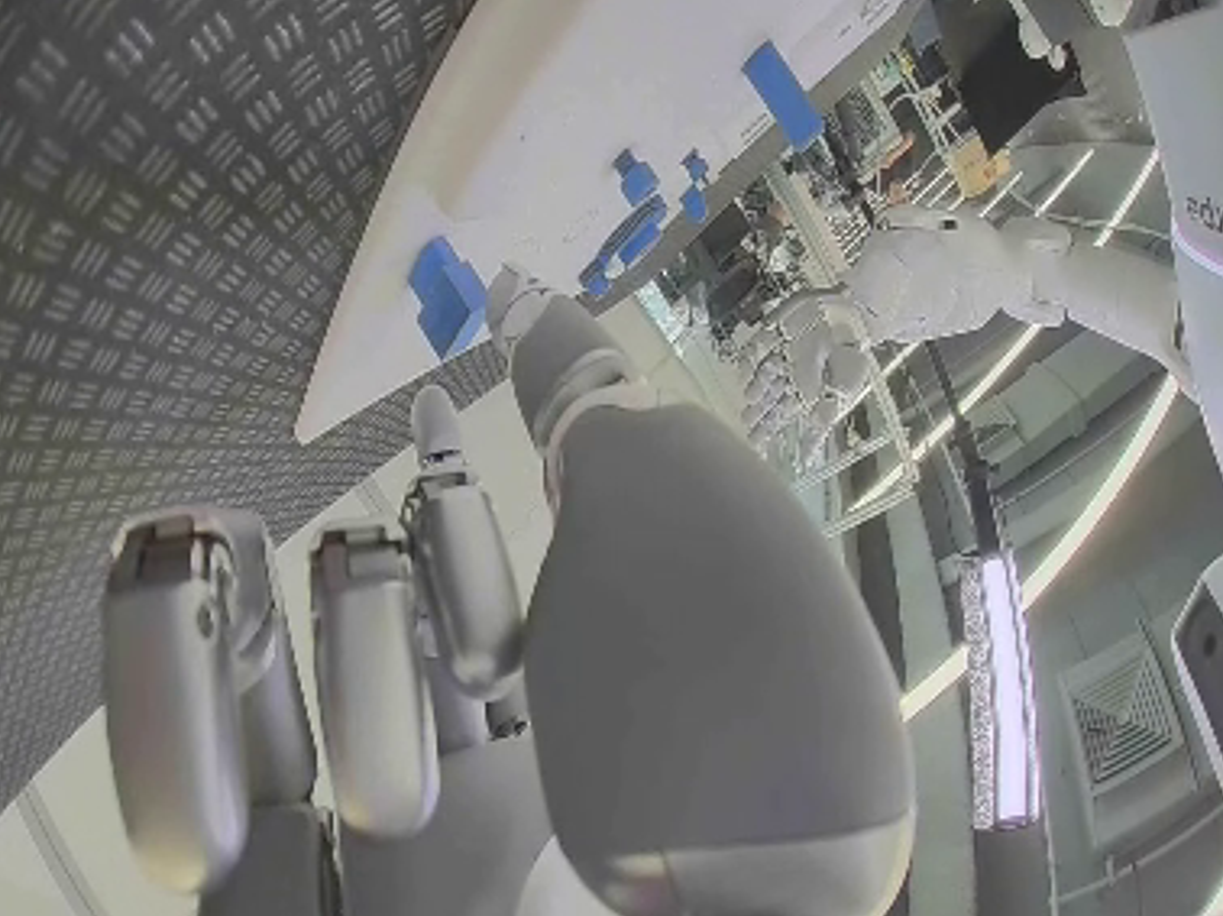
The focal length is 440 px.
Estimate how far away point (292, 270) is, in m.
0.096
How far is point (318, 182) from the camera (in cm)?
8.1
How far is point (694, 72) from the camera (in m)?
0.117
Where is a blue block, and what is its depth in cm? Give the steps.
Location: (448, 289)
Edge pixels: (422, 308), (480, 279)
Size in the image = sqrt((480 - 422)^2 + (308 - 279)^2) = 65 px
Actual size ≈ 1.9 cm
Distance from the camera = focal length * actual size / size in the image = 440 * 1.9 / 65 = 12.9 cm
